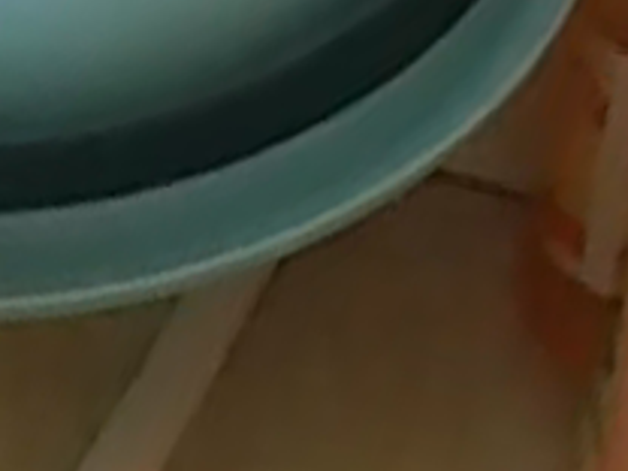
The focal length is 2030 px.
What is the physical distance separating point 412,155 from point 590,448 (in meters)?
0.153

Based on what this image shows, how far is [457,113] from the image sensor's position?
586 millimetres

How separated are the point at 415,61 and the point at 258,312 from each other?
0.243m

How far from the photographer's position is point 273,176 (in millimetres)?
564

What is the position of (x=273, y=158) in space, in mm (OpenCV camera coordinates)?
(-11, -21, 565)

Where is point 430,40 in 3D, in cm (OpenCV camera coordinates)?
(3.4, -5.7, 59.5)

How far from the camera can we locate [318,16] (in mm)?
584

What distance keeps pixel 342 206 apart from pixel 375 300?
286 mm

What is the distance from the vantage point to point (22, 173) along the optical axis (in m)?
0.553

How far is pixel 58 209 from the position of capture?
557mm

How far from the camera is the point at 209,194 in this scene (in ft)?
1.844

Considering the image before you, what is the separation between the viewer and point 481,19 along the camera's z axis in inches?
23.64

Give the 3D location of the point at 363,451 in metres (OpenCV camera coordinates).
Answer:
(0.018, 0.079, 0.737)

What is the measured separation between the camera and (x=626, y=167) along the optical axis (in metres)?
0.735

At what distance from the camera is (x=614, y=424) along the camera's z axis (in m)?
0.662
